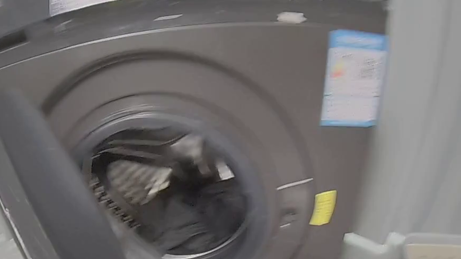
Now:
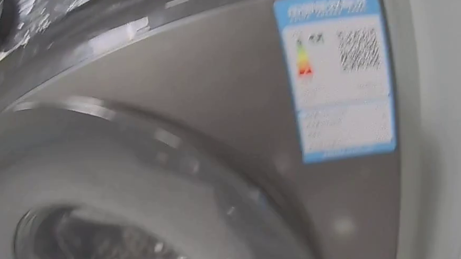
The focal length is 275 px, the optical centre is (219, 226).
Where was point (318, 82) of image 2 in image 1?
[342, 81]
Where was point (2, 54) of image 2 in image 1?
out of view
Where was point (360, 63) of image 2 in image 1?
[367, 76]
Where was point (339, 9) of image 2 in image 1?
[362, 45]
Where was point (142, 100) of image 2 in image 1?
[233, 64]
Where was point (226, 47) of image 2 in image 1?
[298, 48]
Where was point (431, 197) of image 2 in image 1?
[368, 172]
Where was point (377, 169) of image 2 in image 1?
[359, 135]
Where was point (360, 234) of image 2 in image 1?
[342, 173]
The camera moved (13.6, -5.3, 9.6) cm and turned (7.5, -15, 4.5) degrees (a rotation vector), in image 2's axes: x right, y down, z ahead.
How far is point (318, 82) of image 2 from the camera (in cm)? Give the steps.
Same point in image 1: (342, 81)
Lens distortion: too large to triangulate
Depth by eye ≈ 16.2 cm
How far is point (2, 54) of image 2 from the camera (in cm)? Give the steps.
Same point in image 1: out of view, so can't triangulate
Depth by eye ≈ 18.1 cm
